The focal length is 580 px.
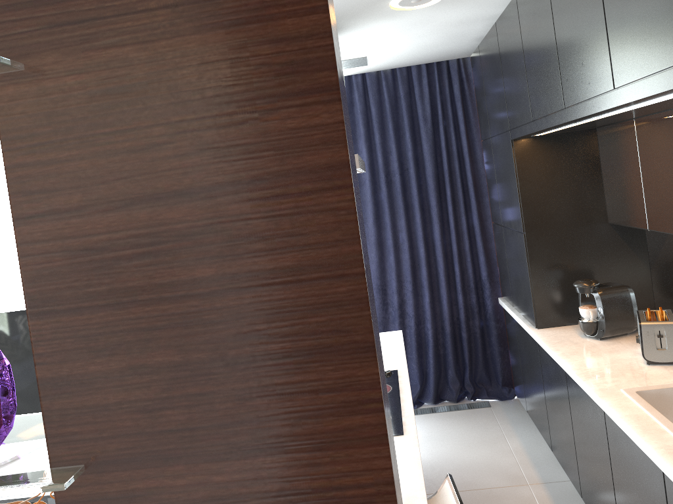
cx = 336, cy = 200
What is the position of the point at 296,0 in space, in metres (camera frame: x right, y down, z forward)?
(-0.03, -0.15, 0.44)

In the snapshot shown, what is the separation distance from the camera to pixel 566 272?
3333mm

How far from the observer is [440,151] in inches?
173

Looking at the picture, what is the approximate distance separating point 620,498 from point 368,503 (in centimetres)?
237

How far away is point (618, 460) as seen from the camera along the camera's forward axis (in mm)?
2281

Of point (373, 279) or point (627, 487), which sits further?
point (373, 279)

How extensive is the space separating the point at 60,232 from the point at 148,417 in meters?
0.16

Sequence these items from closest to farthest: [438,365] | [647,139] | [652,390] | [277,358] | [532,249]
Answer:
[277,358] → [652,390] → [647,139] → [532,249] → [438,365]

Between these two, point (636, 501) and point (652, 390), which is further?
point (652, 390)

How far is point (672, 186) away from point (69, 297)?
2658 millimetres

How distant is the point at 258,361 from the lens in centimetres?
45

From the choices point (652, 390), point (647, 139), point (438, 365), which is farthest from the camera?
point (438, 365)

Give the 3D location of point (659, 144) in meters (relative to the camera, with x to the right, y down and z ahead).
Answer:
(1.44, -0.25, 2.59)

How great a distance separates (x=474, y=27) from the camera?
3.41m

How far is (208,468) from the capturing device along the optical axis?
1.51 ft

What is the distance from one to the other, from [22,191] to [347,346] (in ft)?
0.94

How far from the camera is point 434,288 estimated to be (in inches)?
174

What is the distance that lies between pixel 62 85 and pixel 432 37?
3266mm

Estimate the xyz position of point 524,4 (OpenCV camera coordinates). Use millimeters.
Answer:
(874, -911, 2694)

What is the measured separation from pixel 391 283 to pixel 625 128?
2073 mm

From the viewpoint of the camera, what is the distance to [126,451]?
463 mm

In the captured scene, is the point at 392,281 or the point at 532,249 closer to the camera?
the point at 532,249

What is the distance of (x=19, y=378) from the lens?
10.8 feet
